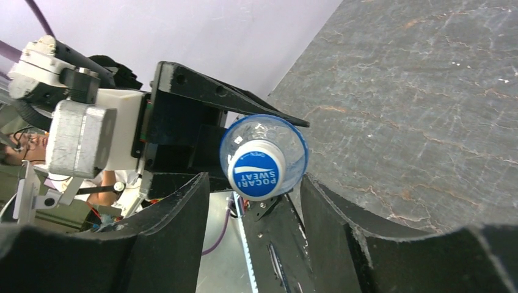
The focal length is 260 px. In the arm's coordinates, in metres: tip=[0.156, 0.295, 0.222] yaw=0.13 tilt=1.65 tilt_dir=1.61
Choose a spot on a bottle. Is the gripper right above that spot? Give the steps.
Bottle: at (263, 148)
Where the gripper would land: (254, 176)
Gap right in the picture ≈ 0.017 m
Gap up in the picture ≈ 0.005 m
Picture right, in the arm's axes = (cos(yaw), sin(yaw)) = (cos(0.13), sin(0.13)) = (0.992, 0.130)
Picture up, in the arm's axes = (-sin(yaw), cos(yaw)) = (-0.130, 0.992)
Move = gap right × picture right + gap up × picture up = 0.017 × (0.992, 0.130) + 0.005 × (-0.130, 0.992) = (0.016, 0.007) m
Goal = tip + move = (0.156, 0.295) + (0.016, 0.007) = (0.172, 0.302) m
Distance to move = √(0.016² + 0.007²) = 0.017 m
Lined up (within 0.02 m)? 0.017 < 0.02, so yes
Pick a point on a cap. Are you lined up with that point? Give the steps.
Cap: at (256, 171)
Where the gripper would land: (254, 176)
Gap right in the picture ≈ 0.009 m
Gap up in the picture ≈ -0.006 m
Picture right, in the arm's axes = (cos(yaw), sin(yaw)) = (cos(0.13), sin(0.13)) = (0.992, 0.130)
Picture up, in the arm's axes = (-sin(yaw), cos(yaw)) = (-0.130, 0.992)
Move = gap right × picture right + gap up × picture up = 0.009 × (0.992, 0.130) + (-0.006) × (-0.130, 0.992) = (0.010, -0.005) m
Goal = tip + move = (0.156, 0.295) + (0.010, -0.005) = (0.166, 0.290) m
Distance to move = √(0.010² + (-0.005)²) = 0.011 m
Lined up (within 0.02 m)? 0.011 < 0.02, so yes
